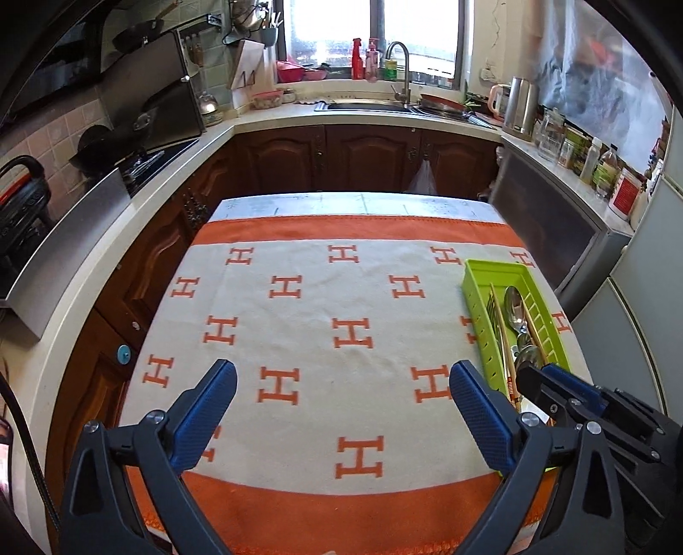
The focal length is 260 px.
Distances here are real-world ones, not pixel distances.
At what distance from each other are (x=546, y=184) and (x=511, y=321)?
26.43 inches

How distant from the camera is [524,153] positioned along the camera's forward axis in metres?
0.673

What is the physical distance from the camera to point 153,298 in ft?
1.537

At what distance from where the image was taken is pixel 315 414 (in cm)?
25.6

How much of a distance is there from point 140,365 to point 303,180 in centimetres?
90.8

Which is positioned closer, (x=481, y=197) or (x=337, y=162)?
(x=337, y=162)

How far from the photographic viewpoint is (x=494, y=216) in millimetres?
527

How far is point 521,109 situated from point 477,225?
844mm

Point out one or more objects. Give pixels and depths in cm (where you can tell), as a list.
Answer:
- tray (493,268): 35.3 cm
- sink (363,106)
- bench (342,200): 54.7 cm

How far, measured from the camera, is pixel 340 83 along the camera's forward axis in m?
1.106

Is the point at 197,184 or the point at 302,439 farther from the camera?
the point at 197,184

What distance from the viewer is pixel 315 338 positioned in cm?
31.8

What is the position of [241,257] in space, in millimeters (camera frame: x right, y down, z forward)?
(-166, -55, 421)

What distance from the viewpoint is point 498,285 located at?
14.56 inches

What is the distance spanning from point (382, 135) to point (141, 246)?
870 millimetres

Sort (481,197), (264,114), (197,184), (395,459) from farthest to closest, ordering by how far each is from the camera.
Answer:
(481,197) > (264,114) > (197,184) > (395,459)

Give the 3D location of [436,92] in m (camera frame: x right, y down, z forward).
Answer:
(0.551, -1.131, 1.116)

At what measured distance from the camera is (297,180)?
3.247 ft
